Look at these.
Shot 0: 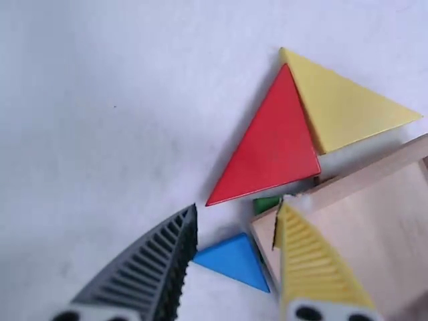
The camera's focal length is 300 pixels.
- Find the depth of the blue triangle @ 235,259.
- 16.0 centimeters
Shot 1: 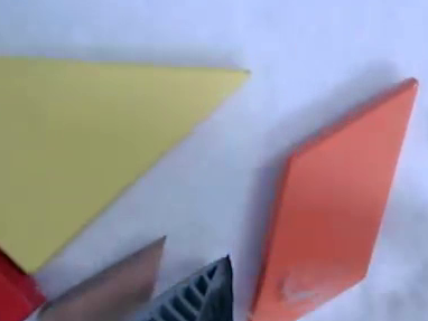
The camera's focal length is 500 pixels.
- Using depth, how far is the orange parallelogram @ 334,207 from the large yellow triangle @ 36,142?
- 7.0 centimeters
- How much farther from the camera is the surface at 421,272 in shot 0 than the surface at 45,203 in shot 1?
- 6.0 centimeters
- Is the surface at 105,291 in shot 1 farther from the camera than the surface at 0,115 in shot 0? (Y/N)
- N
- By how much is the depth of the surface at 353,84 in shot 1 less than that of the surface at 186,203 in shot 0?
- 4.8 centimeters
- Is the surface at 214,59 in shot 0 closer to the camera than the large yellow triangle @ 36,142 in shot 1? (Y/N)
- N
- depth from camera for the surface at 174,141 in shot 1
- 11.6 centimeters
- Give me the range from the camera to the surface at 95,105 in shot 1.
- 11.6 centimeters
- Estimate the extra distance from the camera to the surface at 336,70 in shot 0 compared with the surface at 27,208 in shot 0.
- 2.8 centimeters
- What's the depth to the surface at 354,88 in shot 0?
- 17.9 centimeters
